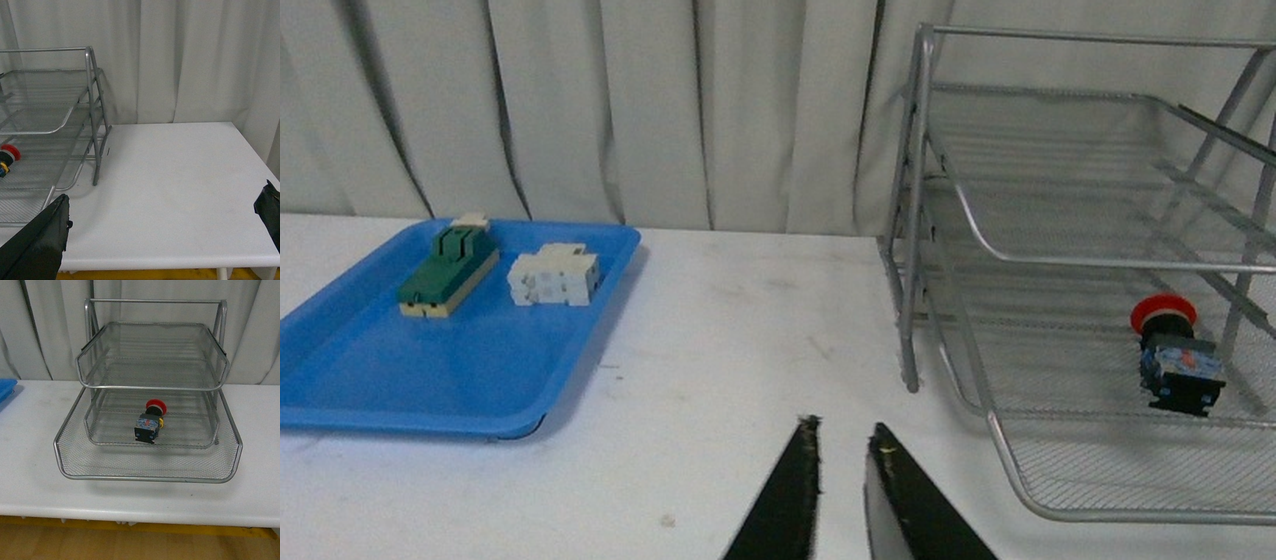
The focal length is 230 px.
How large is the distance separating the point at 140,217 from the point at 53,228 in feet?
1.176

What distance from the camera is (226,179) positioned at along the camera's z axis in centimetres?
51.2

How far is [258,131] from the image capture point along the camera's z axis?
0.695 m

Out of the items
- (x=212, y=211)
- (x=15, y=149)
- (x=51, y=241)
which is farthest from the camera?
(x=15, y=149)

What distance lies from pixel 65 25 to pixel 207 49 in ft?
1.192

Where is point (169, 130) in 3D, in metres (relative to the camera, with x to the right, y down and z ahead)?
(0.088, -0.027, 0.703)

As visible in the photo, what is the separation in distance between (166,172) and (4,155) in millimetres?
361

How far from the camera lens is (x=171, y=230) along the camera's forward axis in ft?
1.303

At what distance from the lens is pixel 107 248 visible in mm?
369

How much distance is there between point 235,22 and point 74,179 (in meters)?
0.539

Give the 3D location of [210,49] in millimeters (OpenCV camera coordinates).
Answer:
(185, -237, 615)

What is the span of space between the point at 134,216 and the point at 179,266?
11.7 cm

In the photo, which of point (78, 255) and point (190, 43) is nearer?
point (78, 255)

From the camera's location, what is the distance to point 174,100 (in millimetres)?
695

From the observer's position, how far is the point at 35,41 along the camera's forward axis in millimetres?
594

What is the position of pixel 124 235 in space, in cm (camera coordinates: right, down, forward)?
(-2.6, 16.2, 39.1)

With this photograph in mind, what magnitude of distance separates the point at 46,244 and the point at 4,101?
579mm

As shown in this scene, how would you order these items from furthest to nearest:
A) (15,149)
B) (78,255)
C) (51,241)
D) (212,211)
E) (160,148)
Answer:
(160,148)
(15,149)
(212,211)
(78,255)
(51,241)

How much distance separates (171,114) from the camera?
72.5 cm

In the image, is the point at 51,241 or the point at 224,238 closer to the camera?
the point at 51,241

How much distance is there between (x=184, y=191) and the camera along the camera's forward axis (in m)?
0.482

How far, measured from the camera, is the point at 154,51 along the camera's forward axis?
2.022 feet

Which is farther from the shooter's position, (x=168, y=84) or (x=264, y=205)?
(x=168, y=84)
